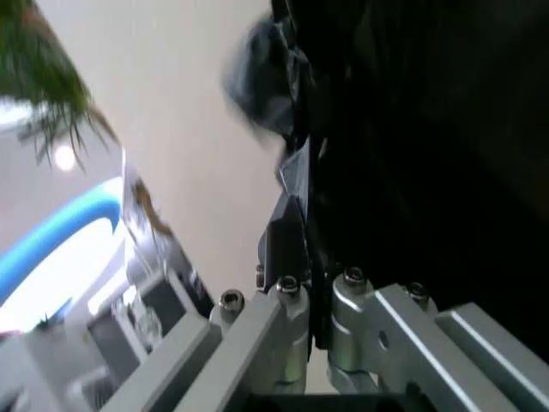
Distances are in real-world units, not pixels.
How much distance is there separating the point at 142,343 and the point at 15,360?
708 millimetres

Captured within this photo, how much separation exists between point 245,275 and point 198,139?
215 millimetres

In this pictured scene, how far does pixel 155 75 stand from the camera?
0.529 m

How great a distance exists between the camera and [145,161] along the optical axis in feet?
2.291

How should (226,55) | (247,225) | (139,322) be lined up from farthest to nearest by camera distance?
1. (139,322)
2. (247,225)
3. (226,55)

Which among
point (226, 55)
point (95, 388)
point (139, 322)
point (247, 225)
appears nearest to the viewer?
point (226, 55)

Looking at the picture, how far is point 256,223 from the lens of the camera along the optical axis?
18.63 inches

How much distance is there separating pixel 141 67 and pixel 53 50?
103.9cm

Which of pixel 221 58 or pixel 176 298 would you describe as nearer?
pixel 221 58

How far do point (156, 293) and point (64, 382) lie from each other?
2.153 ft

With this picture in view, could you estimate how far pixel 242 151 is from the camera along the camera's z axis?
0.435m

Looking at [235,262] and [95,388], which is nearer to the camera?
[235,262]

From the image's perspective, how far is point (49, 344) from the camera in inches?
51.98

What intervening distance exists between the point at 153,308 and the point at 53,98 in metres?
1.056

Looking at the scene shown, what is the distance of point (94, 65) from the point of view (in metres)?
0.689

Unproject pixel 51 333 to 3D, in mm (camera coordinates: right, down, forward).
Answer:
(-1090, 466, 1369)

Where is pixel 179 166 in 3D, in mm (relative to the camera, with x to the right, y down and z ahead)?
(-195, -67, 590)

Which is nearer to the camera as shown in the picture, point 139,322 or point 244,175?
point 244,175

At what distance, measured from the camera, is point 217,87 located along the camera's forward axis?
423 millimetres

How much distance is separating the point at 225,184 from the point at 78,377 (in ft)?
4.401

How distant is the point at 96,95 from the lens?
753 mm

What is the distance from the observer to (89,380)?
1.358m

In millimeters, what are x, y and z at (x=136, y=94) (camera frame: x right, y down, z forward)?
(-294, -185, 604)
